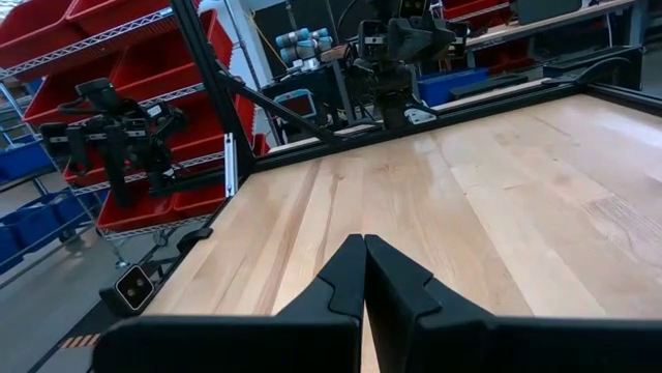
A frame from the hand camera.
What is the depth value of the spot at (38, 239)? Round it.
around 114 in
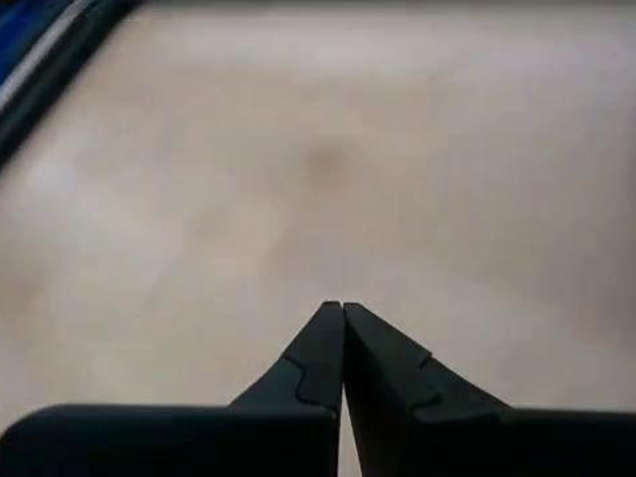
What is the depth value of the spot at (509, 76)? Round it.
around 8 in
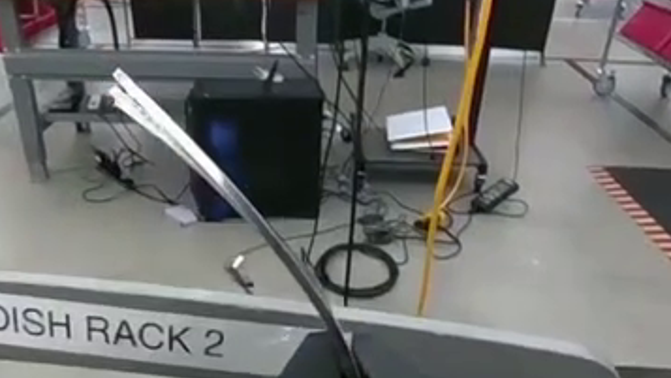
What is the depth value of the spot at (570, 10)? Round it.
around 206 in
